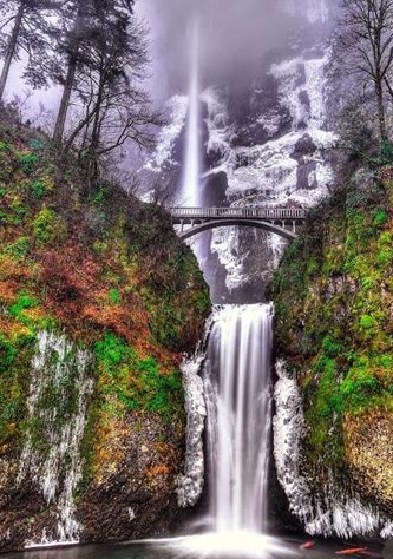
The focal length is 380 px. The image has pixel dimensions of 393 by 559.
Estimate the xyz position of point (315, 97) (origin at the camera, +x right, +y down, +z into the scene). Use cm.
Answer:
(1475, -2257, 4508)

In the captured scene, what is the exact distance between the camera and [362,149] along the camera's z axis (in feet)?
44.4

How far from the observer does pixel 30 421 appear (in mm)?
8161

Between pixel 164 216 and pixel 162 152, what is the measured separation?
134ft

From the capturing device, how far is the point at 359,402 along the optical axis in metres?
8.67

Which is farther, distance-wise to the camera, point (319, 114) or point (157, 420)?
point (319, 114)

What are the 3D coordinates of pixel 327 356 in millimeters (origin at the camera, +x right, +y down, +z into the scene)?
(3450, 2001, 10165)

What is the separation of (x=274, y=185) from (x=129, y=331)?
33.8m

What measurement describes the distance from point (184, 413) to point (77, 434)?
315cm

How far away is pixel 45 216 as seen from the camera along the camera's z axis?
11167mm

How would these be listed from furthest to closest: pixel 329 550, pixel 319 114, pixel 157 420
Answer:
pixel 319 114, pixel 157 420, pixel 329 550

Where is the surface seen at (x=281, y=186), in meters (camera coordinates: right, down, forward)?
(9.14, -10.01, 40.07)

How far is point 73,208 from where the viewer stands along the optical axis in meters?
12.1

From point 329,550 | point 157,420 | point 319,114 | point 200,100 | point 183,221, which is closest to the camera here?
point 329,550

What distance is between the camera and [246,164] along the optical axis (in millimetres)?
44401

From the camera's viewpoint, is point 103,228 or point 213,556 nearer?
point 213,556

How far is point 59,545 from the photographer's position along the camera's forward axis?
7890 mm

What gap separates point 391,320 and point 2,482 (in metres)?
8.85

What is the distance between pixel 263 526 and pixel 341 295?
6.19 m

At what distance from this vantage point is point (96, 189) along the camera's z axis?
13142 mm

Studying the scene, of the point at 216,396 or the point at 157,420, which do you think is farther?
the point at 216,396

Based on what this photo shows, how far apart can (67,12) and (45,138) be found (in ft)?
21.4

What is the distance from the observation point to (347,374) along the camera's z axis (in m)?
9.30
